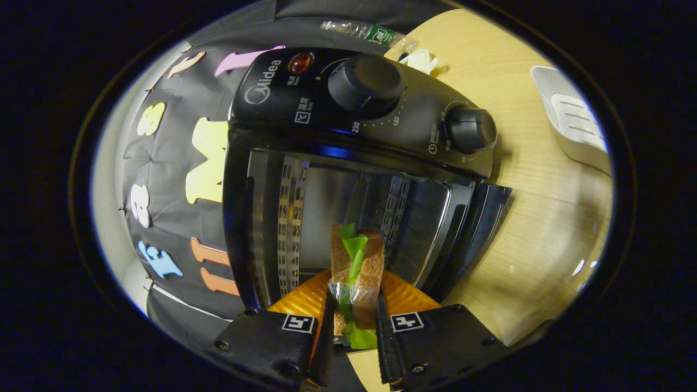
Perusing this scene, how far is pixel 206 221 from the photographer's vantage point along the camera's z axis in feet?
1.523

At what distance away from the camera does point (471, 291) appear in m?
0.119

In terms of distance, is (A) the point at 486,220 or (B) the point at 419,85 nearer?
(B) the point at 419,85

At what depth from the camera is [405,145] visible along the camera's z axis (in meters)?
0.076

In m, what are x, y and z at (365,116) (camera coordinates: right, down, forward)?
(0.007, -0.040, 0.068)

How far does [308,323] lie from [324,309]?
0.76 inches

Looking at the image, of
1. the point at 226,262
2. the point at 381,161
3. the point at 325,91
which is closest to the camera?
the point at 325,91

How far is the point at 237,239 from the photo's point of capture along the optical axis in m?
0.083

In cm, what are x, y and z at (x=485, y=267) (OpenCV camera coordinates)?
(12.3, 7.0, 11.1)

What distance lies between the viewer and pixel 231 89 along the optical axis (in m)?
0.375

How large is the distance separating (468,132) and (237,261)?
0.524 feet

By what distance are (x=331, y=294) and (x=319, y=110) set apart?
11.3 cm

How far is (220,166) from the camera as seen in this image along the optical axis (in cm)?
45.1

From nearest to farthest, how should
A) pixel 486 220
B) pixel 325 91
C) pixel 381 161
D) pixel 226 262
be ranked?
pixel 325 91 → pixel 381 161 → pixel 486 220 → pixel 226 262

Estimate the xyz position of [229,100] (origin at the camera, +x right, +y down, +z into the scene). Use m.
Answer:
(-0.413, -0.384, 0.391)

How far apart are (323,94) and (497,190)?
0.442 ft

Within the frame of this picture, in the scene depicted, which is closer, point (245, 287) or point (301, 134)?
point (301, 134)

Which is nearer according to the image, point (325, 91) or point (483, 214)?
point (325, 91)

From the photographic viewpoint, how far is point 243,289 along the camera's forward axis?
0.093 m

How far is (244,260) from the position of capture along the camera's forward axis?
3.49 inches

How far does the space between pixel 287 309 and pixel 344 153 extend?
0.311 feet

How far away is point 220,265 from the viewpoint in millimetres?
503

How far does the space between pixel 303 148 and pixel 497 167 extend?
14.8 cm
